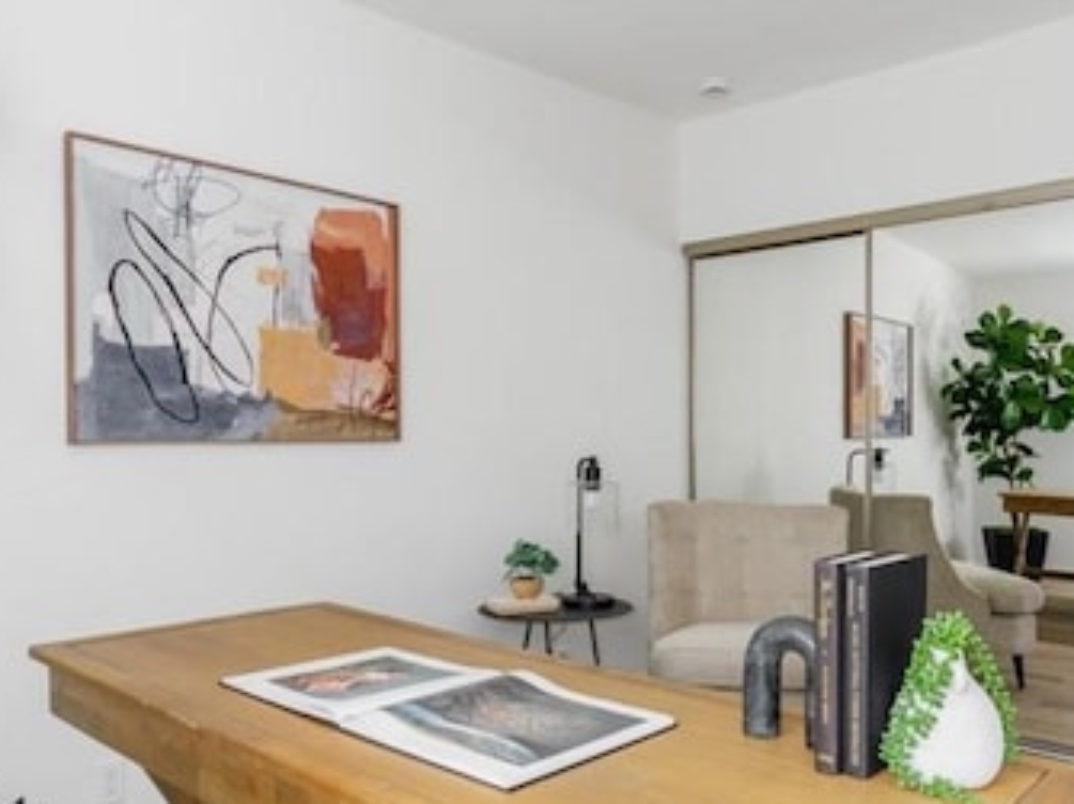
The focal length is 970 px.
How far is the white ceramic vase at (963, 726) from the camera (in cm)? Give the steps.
Endpoints: (970, 668), (917, 781)
True size ≈ 14.3 cm
Size in pixels = sqrt((970 - 917)^2 + (781 - 668)^2) = 125 px
Depth = focal length * true size / size in pixels = 970 * 14.3 / 125 = 111.0 cm
